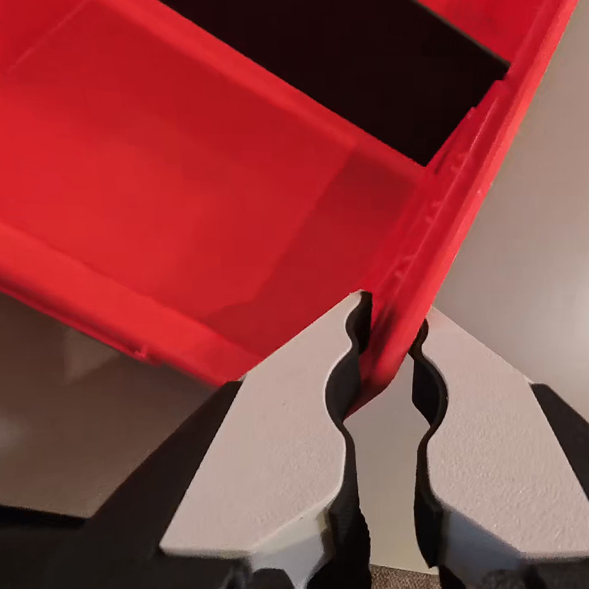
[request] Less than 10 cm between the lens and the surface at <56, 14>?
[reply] no
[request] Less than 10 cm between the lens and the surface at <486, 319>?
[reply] no
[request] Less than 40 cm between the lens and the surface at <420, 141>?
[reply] yes
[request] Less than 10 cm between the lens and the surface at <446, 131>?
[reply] no
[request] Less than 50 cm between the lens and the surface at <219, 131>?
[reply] yes
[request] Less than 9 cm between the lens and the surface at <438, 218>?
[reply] no
